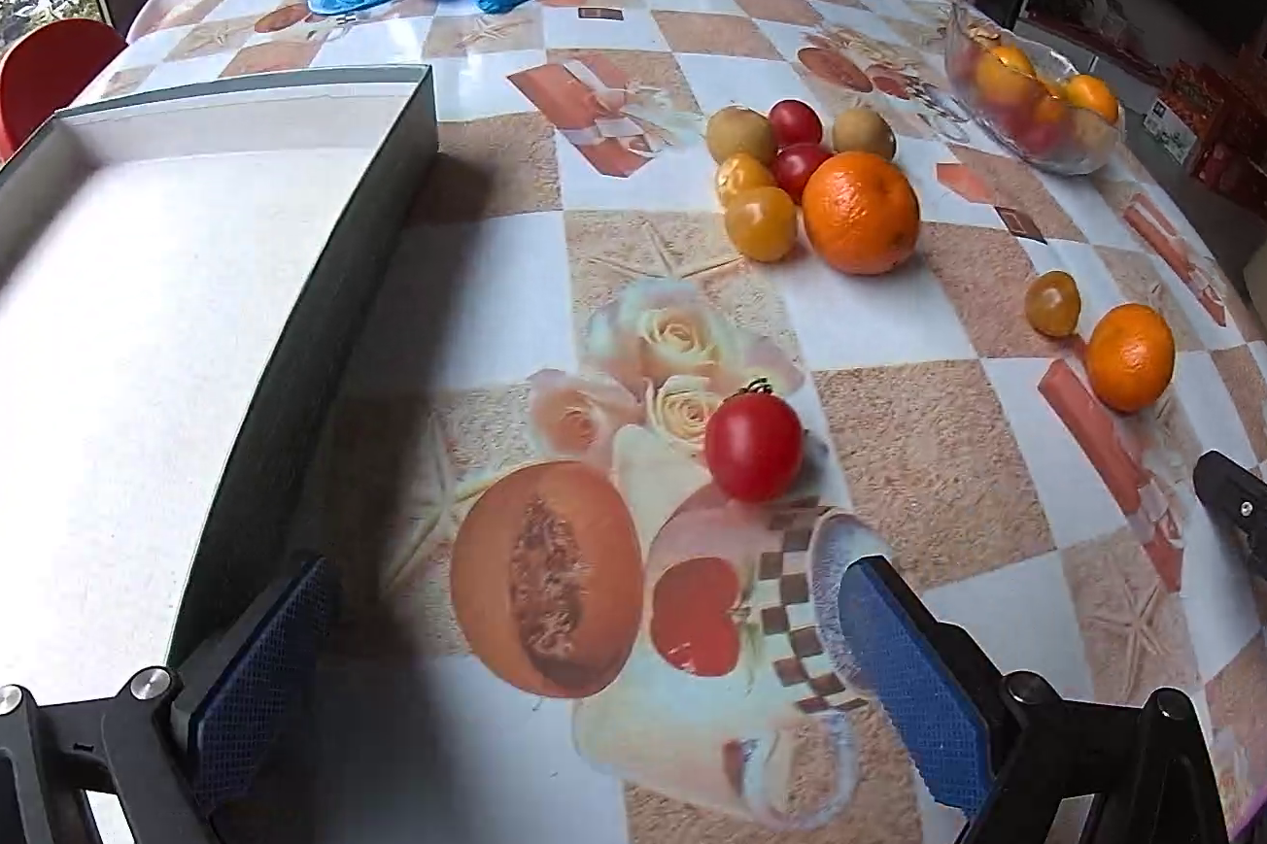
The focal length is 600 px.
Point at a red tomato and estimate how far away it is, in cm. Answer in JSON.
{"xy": [751, 434], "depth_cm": 12.4}
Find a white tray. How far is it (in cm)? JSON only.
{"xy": [97, 386], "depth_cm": 13.9}
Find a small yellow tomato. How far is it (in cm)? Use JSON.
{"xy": [762, 219], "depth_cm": 16.9}
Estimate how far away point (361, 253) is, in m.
0.153
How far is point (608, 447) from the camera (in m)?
0.142
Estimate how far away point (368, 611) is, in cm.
11.7
